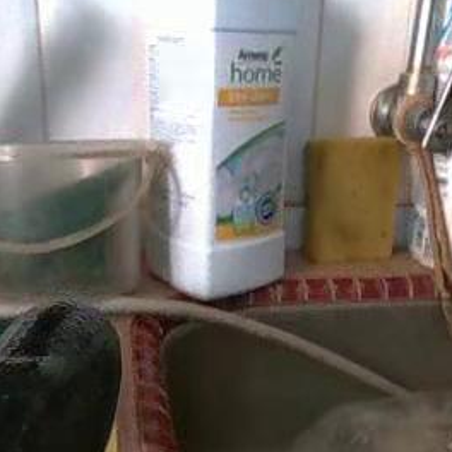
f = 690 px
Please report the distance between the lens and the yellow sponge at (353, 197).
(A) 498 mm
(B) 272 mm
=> A
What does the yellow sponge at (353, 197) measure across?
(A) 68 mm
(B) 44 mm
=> A
